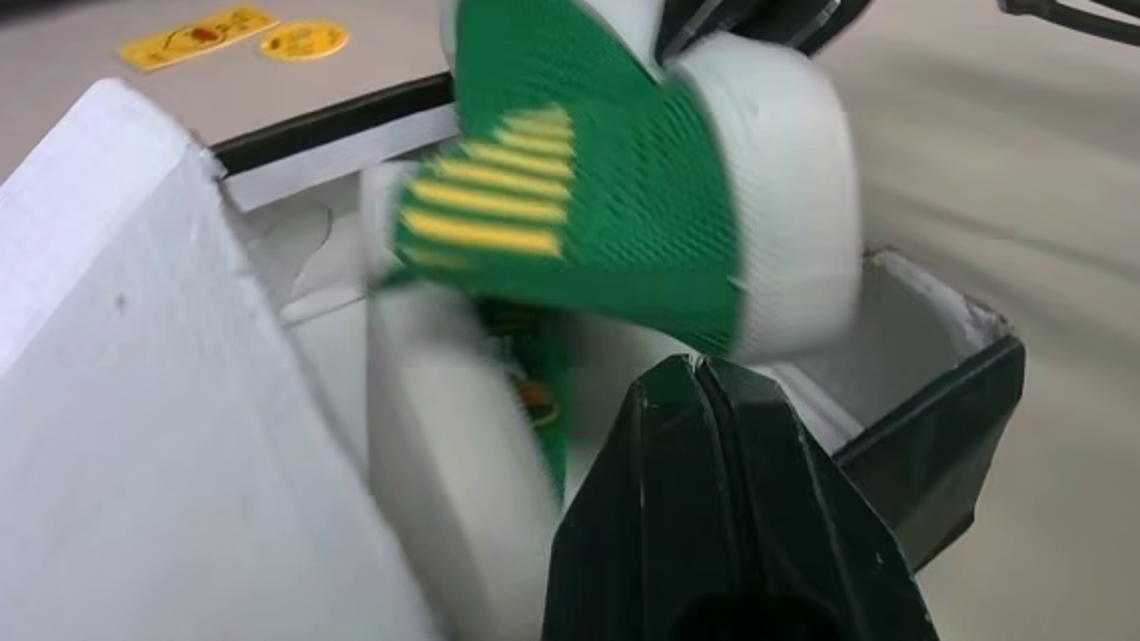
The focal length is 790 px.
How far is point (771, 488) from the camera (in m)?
0.069
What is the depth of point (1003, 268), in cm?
28.0
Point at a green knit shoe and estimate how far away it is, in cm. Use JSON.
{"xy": [685, 206], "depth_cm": 11.0}
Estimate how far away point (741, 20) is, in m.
0.145
